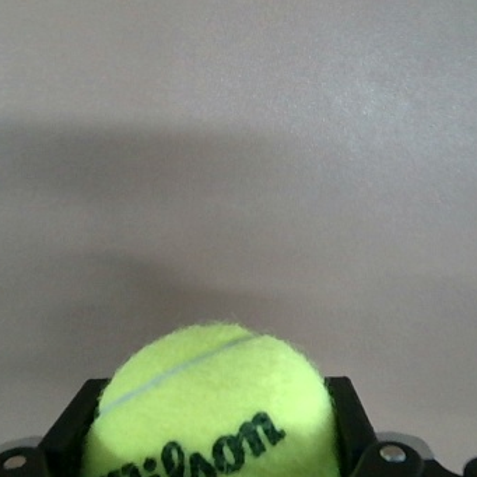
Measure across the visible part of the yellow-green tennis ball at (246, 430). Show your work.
Actual span ≈ 5.6 cm
Edges: (90, 430), (335, 430)
Span in pixels = 335 − 90 = 245 px
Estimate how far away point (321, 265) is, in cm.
25.3
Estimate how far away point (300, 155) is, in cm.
24.6
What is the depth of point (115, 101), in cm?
24.4
